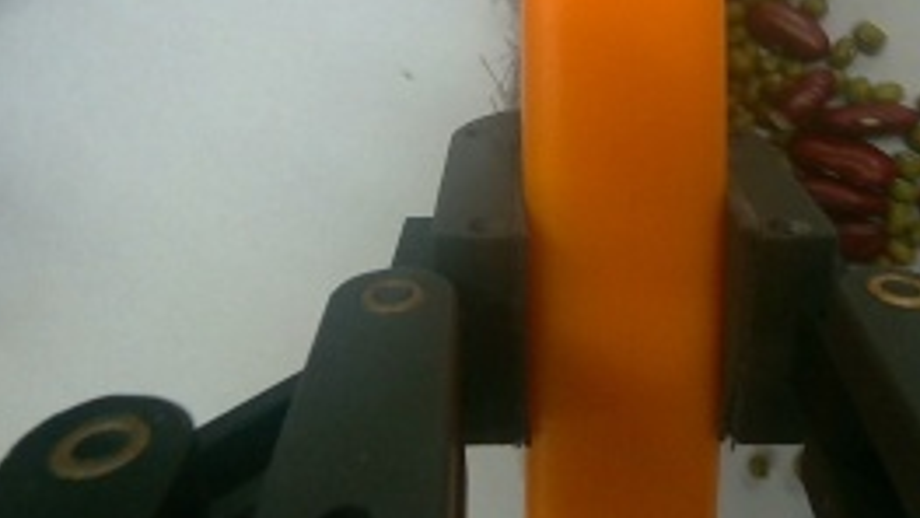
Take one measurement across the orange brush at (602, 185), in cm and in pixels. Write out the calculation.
True span ~ 2.1 cm
Endpoints: (526, 186), (725, 184)
Apparent span = sqrt((725 - 526)**2 + (186 - 184)**2) = 199 px
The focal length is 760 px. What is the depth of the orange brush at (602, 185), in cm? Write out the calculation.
Depth = focal length * true span / apparent span = 760 * 2.1 / 199 = 8.0 cm
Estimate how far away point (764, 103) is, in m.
0.129
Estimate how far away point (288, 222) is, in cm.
17.4
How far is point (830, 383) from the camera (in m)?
0.073
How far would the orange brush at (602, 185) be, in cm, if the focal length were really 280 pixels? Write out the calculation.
Depth = focal length * true span / apparent span = 280 * 2.1 / 199 = 3.0 cm
